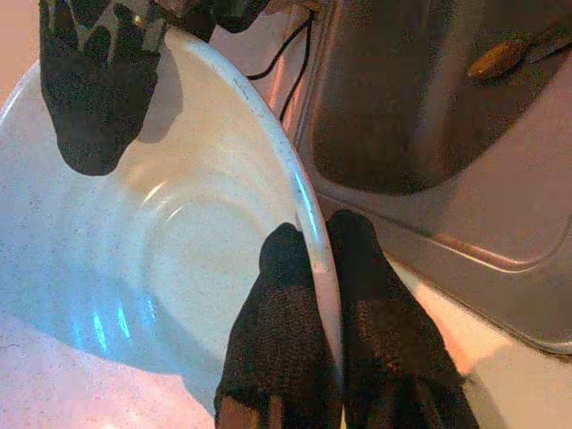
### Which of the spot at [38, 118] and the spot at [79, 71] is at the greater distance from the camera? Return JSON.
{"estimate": "spot at [38, 118]"}

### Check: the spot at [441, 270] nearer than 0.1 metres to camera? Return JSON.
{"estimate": false}

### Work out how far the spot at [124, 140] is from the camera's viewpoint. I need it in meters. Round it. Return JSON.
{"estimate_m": 0.11}

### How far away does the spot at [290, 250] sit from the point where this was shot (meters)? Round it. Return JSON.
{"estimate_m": 0.07}

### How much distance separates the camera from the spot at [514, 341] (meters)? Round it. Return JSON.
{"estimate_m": 0.13}

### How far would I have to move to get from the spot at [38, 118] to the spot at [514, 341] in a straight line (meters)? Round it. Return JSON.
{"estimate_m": 0.20}

